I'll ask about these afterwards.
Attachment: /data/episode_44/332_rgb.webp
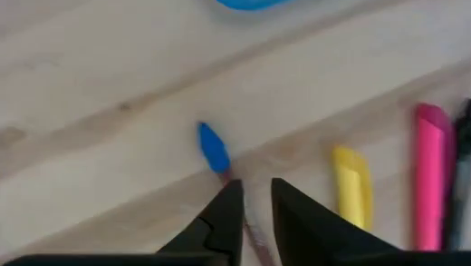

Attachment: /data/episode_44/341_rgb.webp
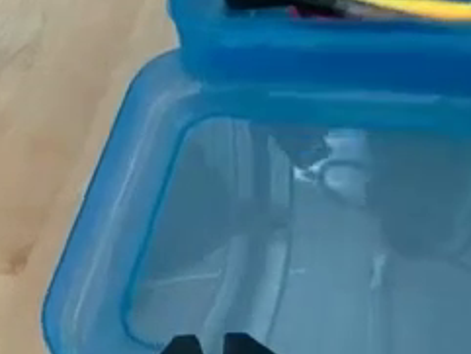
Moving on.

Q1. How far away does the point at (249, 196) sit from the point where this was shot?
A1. Somewhere near 24.3 centimeters.

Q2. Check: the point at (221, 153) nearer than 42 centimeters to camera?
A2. Yes.

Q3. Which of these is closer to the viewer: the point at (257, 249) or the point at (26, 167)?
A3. The point at (257, 249) sits closer.

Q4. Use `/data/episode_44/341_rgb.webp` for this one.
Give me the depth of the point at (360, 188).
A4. The depth is 24.1 centimeters.

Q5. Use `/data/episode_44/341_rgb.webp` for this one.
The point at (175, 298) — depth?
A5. Roughly 21.7 centimeters from the viewpoint.

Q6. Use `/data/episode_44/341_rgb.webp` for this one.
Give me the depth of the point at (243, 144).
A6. I'd say 25.8 centimeters.

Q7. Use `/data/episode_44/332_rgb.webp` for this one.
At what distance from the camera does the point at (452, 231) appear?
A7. The camera is 16.9 centimeters from the point at (452, 231).

